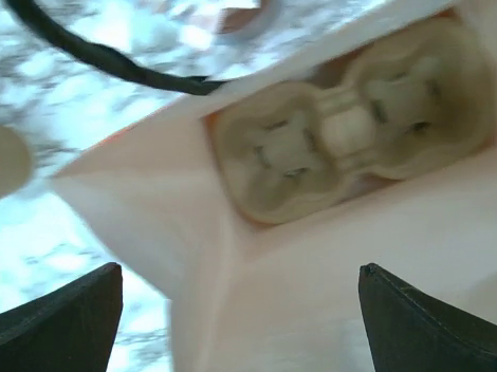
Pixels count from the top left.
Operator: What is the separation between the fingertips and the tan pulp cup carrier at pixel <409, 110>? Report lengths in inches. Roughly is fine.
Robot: Measured at the fingertips, my distance to the tan pulp cup carrier at pixel <409, 110> is 10 in.
